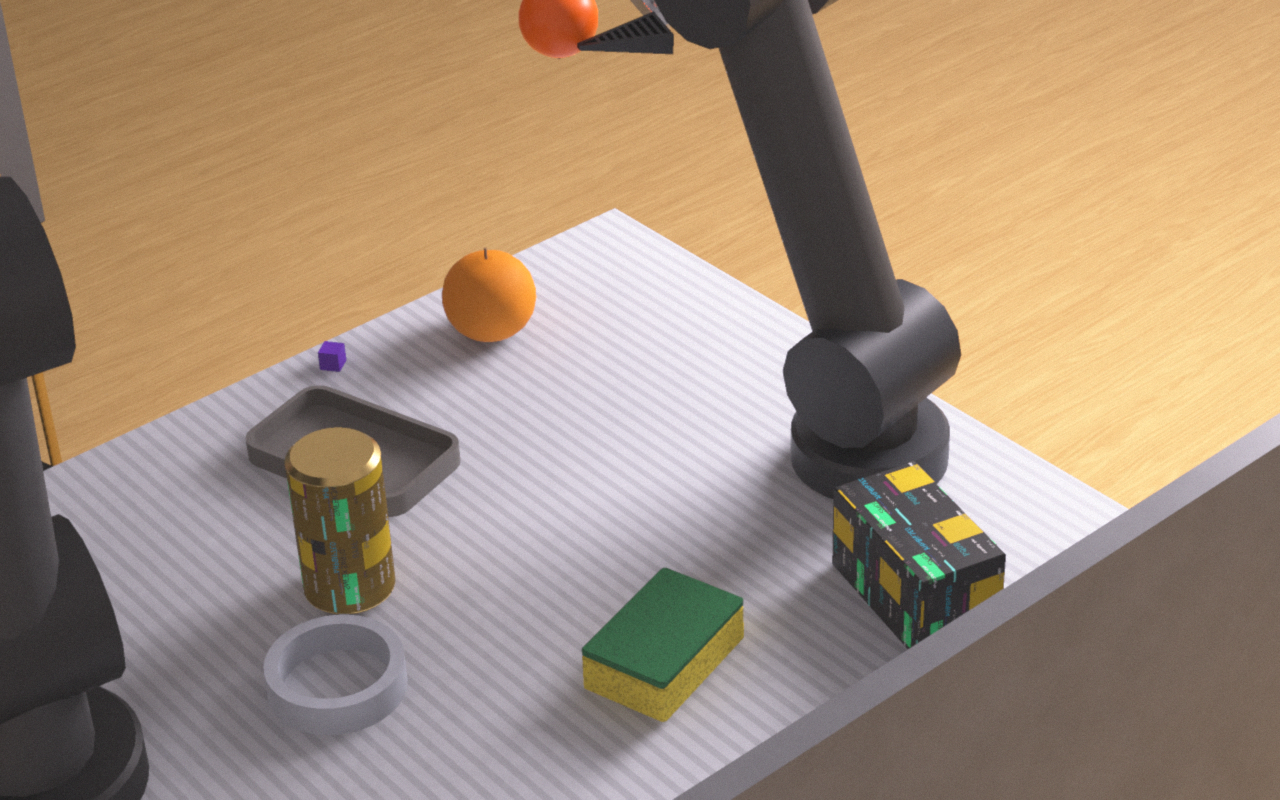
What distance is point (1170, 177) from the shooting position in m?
3.552

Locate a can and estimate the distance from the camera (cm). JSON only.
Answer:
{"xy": [340, 520], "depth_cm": 162.9}

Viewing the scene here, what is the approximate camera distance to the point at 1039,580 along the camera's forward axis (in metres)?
1.343

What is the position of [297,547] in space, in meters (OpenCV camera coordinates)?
(-0.241, 0.104, 1.670)

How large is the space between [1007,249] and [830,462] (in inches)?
67.43

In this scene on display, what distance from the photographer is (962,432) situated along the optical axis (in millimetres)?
1836

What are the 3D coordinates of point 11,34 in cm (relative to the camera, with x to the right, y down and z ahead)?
(-107.6, -62.6, 406.4)

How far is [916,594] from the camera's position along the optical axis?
5.233 feet

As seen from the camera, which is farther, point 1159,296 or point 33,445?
point 1159,296

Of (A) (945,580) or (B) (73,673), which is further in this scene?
(A) (945,580)

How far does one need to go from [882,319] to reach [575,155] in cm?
199.4

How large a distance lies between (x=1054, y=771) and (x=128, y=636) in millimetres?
658

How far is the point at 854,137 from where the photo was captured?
368.1cm

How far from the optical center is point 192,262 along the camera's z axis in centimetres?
344.3

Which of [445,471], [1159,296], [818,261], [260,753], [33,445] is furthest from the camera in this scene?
[1159,296]

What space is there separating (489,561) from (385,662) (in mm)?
127

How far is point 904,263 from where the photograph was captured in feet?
11.089

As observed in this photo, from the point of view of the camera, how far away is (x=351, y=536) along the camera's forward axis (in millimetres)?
1639
